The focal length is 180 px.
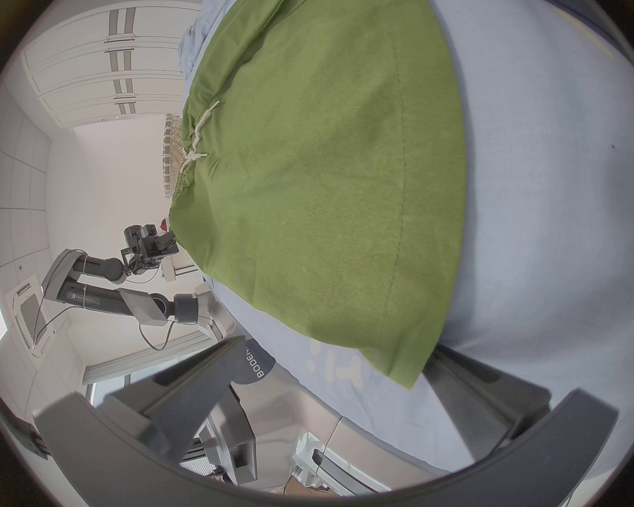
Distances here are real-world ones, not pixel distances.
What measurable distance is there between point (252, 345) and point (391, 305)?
242 mm

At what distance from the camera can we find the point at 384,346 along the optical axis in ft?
0.244

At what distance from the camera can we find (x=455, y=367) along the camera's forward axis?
52 mm

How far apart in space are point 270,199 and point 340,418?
0.212 metres

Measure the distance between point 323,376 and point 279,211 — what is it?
13.9 centimetres

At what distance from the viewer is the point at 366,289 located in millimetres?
78

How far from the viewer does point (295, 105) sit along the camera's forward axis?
8.6cm

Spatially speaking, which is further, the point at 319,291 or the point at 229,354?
the point at 319,291

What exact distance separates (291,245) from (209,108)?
241 mm

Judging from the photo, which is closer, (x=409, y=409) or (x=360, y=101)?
(x=360, y=101)

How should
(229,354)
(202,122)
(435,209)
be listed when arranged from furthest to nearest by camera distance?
(202,122) → (229,354) → (435,209)

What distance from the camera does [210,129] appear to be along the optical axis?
7.59 inches

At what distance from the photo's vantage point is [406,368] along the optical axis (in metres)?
0.068

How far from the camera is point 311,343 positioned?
134 millimetres

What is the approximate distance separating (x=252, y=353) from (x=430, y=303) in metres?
0.251

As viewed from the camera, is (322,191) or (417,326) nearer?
(417,326)

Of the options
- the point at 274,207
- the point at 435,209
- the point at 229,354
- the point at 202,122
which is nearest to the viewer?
the point at 435,209

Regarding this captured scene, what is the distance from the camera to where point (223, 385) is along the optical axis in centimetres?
6.8

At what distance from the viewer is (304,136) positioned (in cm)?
8.7

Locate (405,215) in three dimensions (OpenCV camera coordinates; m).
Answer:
(0.032, -0.014, 0.061)

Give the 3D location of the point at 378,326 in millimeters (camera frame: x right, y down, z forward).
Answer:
(28, 33, 75)

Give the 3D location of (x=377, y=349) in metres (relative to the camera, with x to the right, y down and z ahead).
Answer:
(0.028, 0.045, 0.077)

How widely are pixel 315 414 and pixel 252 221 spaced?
20.6 centimetres
